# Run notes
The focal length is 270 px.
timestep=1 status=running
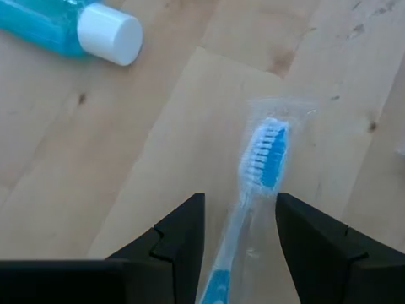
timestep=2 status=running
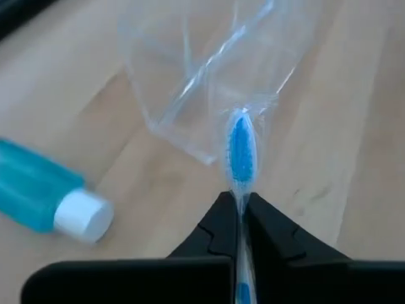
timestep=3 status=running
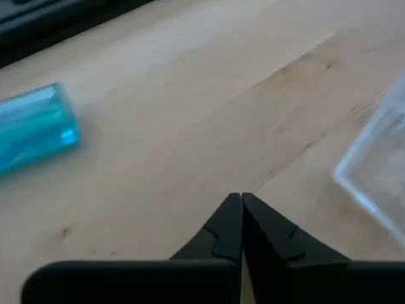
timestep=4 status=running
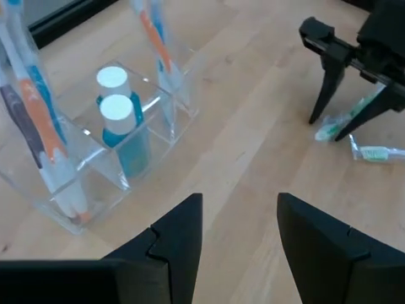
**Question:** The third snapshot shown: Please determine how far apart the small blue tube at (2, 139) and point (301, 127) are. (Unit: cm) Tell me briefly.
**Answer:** Around 14.0 cm.

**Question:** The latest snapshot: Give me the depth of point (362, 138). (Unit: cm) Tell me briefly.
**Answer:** Depth: 31.8 cm.

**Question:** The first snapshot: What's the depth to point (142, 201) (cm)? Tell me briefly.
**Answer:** Somewhere near 12.0 cm.

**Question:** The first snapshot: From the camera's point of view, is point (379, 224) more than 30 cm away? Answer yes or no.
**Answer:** no

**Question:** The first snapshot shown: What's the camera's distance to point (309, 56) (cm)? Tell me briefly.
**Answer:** That's 12.6 cm.

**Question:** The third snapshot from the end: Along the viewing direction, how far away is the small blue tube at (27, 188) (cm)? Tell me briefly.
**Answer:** About 15.0 cm.

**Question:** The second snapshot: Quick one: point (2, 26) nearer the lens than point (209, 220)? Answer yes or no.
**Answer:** no

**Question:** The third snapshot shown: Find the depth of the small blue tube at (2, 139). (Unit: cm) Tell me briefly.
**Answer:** Maybe 12.9 cm.

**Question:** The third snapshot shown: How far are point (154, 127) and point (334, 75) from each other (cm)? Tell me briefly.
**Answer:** It's about 10.0 cm.

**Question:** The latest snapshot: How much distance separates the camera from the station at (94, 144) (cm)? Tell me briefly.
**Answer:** The station at (94, 144) sits about 22.0 cm away.

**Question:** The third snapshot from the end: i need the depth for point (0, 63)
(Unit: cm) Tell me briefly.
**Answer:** About 22.4 cm from the camera.

